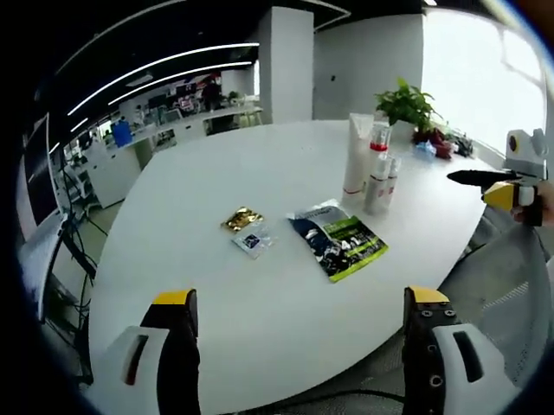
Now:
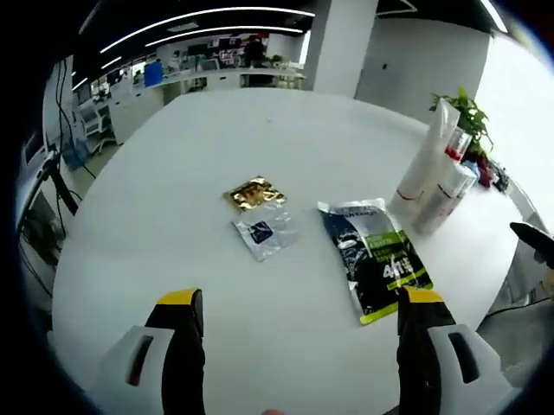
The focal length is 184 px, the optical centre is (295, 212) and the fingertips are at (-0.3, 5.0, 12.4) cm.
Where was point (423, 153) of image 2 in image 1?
[352, 155]
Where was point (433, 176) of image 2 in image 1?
[365, 170]
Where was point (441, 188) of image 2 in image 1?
[372, 176]
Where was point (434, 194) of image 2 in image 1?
[370, 183]
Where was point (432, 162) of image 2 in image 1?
[361, 160]
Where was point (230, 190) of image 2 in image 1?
[225, 221]
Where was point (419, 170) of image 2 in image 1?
[354, 169]
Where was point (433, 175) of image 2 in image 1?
[365, 169]
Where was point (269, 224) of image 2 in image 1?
[256, 235]
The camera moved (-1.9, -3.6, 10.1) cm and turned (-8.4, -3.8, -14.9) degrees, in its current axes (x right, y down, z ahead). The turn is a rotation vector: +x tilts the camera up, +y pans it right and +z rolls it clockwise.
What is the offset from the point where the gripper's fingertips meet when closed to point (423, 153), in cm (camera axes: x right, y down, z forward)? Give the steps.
Same point in image 1: (352, 155)
Lens distortion: too large to triangulate
Depth by eye ≈ 18.8 cm
Right of the camera ≈ 16.8 cm
Down from the camera ≈ -7.7 cm
From the fingertips = (right, down, depth) - fingertips = (16.8, -7.7, 18.8) - (-0.3, 5.0, 12.4) = (17.1, -12.7, 6.4) cm
Between the fingers? no
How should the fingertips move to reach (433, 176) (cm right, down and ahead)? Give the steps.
Same point in image 1: (365, 170)
Lens distortion: too large to triangulate
Depth by eye ≈ 20.8 cm
Right of the camera ≈ 20.1 cm
Down from the camera ≈ -5.2 cm
From the fingertips = (right, down, depth) - fingertips = (20.1, -5.2, 20.8) - (-0.3, 5.0, 12.4) = (20.4, -10.2, 8.4) cm
Between the fingers? no
